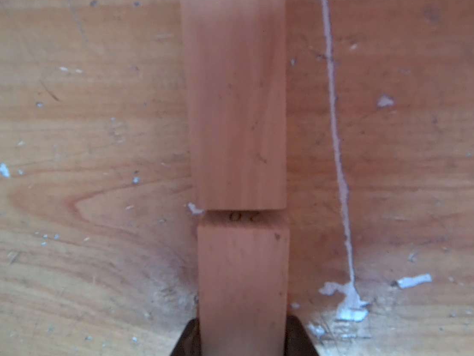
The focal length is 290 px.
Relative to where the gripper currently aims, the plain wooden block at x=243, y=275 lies 0.1 centimetres to the left and 2.6 centimetres up.
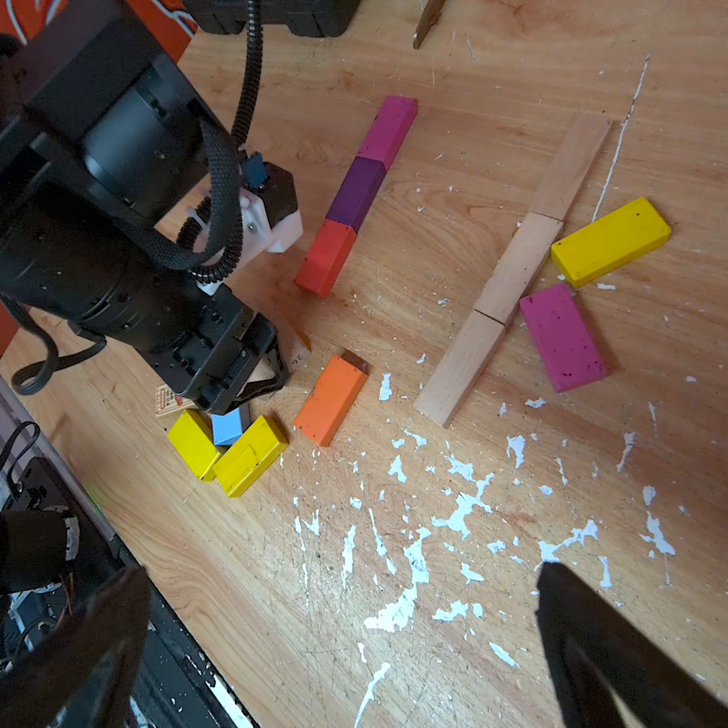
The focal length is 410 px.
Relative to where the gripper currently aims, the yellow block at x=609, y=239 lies 16.8 centimetres to the right and 3.3 centimetres up.
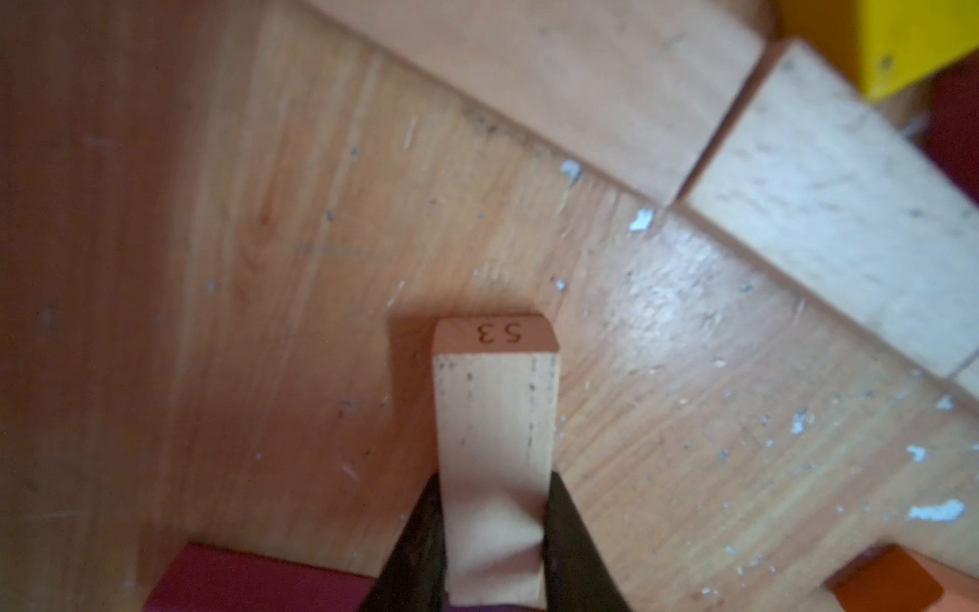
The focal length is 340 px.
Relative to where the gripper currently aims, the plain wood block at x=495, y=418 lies 0.0 centimetres to the left and 3.6 centimetres up.
